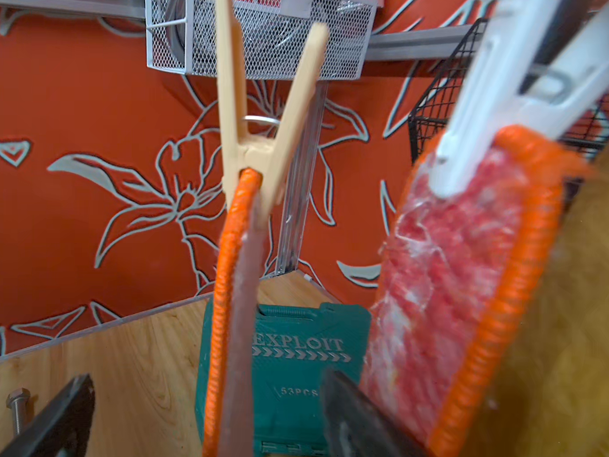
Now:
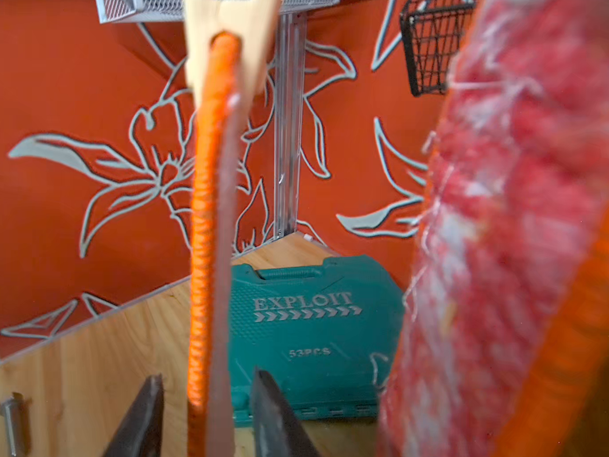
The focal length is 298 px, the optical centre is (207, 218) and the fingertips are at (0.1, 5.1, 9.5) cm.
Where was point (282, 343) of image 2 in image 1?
[275, 380]
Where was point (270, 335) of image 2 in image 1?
[264, 370]
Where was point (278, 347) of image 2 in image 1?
[271, 382]
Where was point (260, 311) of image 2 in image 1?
[257, 345]
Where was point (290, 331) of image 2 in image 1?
[283, 368]
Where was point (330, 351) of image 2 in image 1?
[318, 393]
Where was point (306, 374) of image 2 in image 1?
[294, 412]
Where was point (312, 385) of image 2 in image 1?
[299, 423]
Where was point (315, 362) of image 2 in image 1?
[303, 402]
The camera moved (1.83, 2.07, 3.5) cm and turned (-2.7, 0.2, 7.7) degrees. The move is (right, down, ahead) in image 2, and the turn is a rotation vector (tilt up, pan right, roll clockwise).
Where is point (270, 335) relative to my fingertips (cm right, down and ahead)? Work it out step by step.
Same point in image 1: (264, 370)
Lens distortion: small, but non-square pixels can throw off triangulation
Depth ~ 31.5 cm
Right of the camera ~ 6.7 cm
Down from the camera ~ 11.5 cm
From the fingertips = (right, down, depth) - fingertips = (6.7, 11.5, 31.5) - (0.1, 5.1, 9.5) = (6.6, 6.4, 22.0) cm
Would closing now pinch that exact spot? no
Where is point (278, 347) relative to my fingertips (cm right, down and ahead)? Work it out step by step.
Same point in image 1: (271, 382)
Lens distortion: small, but non-square pixels can throw off triangulation
Depth ~ 30.2 cm
Right of the camera ~ 7.1 cm
Down from the camera ~ 12.1 cm
From the fingertips = (right, down, depth) - fingertips = (7.1, 12.1, 30.2) - (0.1, 5.1, 9.5) = (7.0, 7.0, 20.7) cm
Would closing now pinch that exact spot? no
